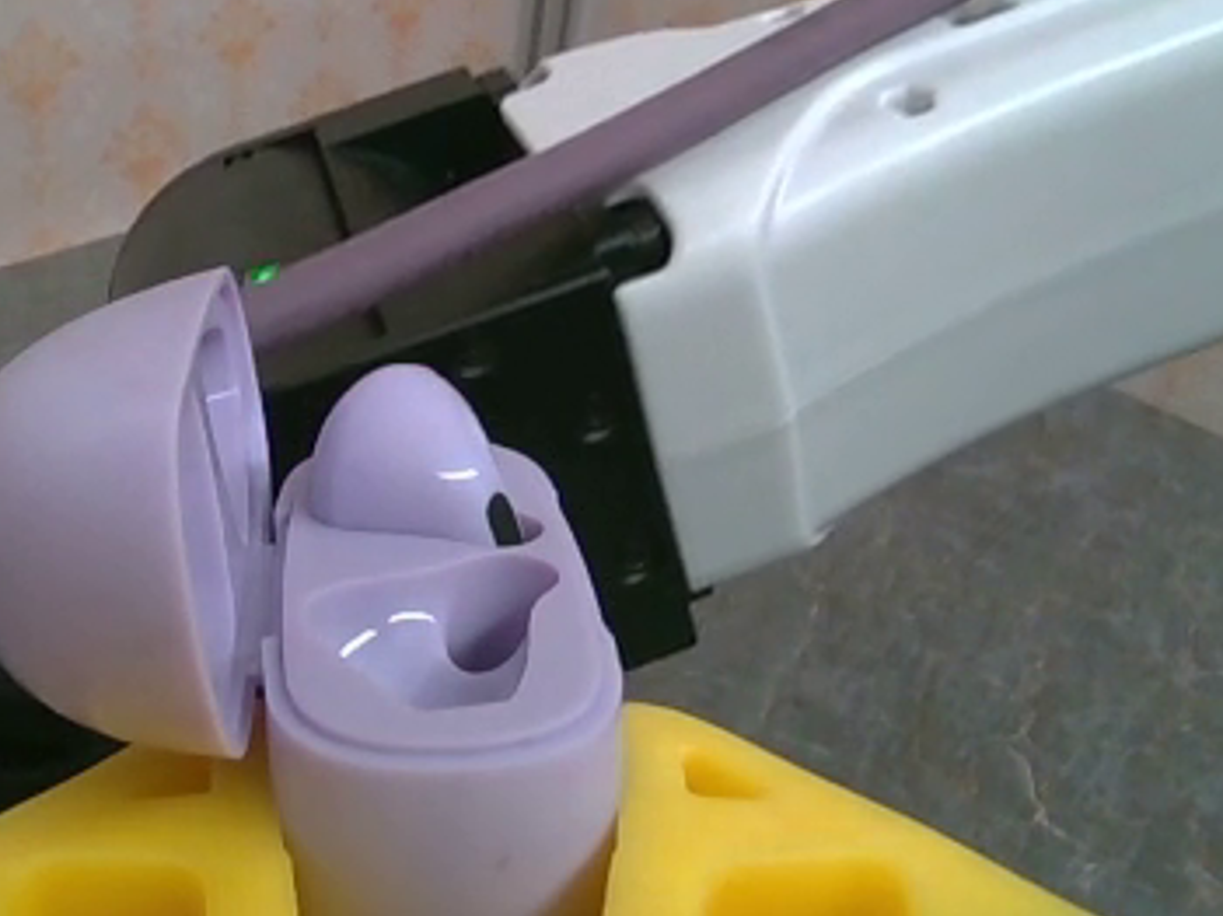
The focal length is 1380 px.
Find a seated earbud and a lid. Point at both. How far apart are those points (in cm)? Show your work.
Seated earbud: at (403, 456), depth: about 9.2 cm
Lid: at (110, 456), depth: about 7.0 cm
Difference in the image plane: about 1.5 cm
Depth difference = 9.2 - 7.0 = 2.2 cm
Straight-line distance = sqrt(difference in the image plane^2 + depth difference^2) = sqrt(1.5^2 + 2.2^2) = 2.7 cm
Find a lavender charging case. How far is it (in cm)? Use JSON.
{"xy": [403, 613], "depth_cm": 8.2}
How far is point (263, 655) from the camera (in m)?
0.08
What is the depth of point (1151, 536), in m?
0.63
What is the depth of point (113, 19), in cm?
78.3
